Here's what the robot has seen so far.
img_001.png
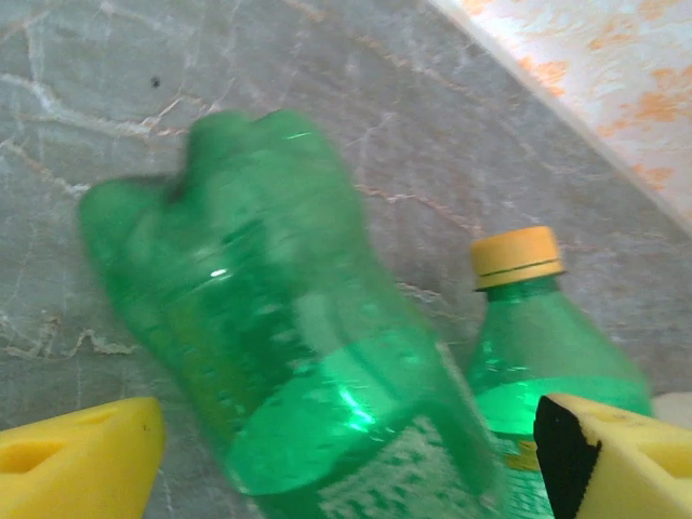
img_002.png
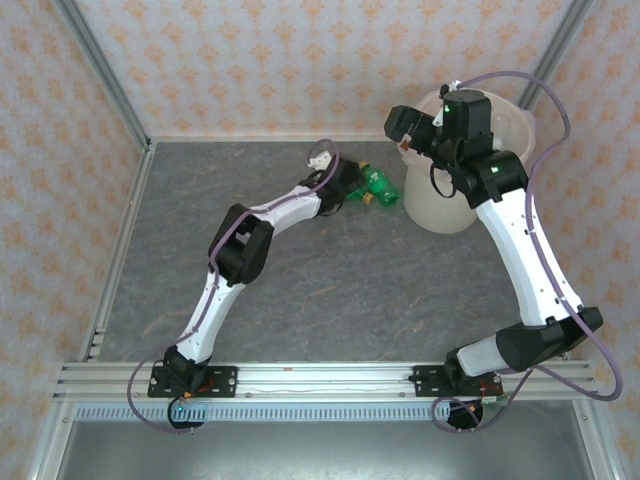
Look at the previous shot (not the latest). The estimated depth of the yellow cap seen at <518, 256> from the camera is 146 mm.
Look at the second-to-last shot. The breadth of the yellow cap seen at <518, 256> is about 18 mm.
